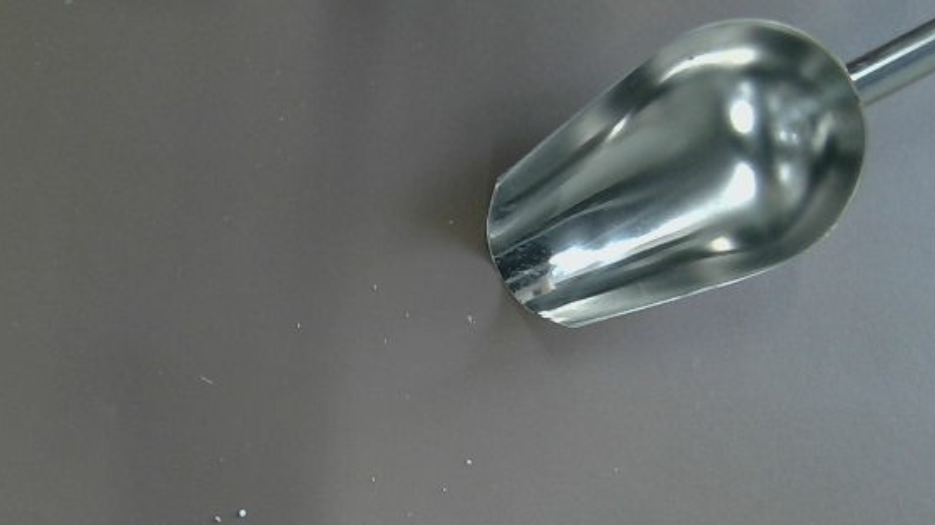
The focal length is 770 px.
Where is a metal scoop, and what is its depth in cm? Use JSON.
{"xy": [716, 161], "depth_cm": 31.2}
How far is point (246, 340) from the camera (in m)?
0.344
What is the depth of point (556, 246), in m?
0.328
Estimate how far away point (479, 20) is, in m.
0.341
